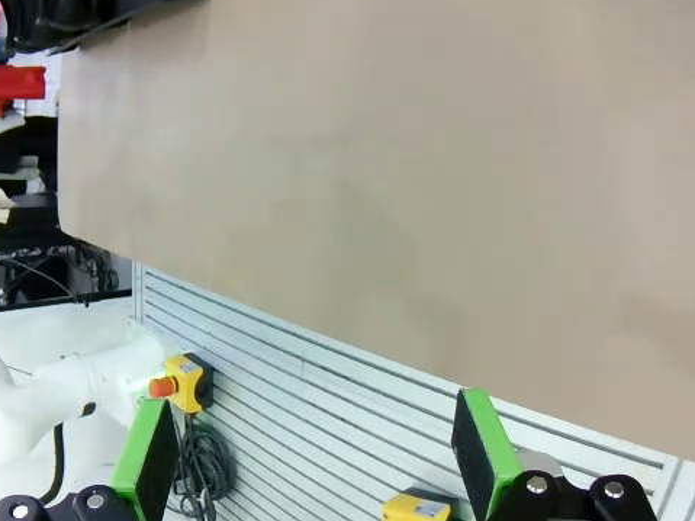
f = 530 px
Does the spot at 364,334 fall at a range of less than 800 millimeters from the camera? Yes.
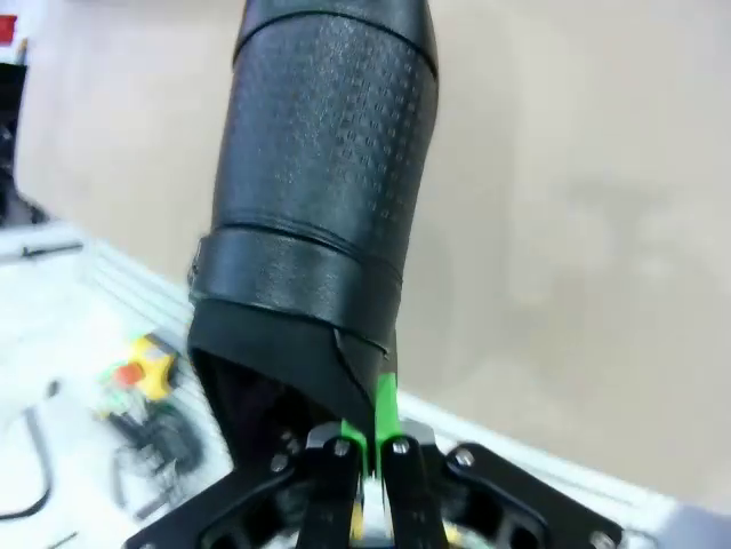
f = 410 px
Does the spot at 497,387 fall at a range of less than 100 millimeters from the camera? No.
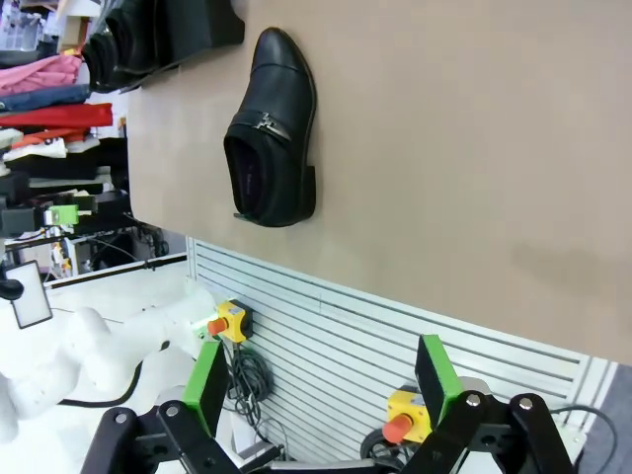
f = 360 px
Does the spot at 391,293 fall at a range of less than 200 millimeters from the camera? No.
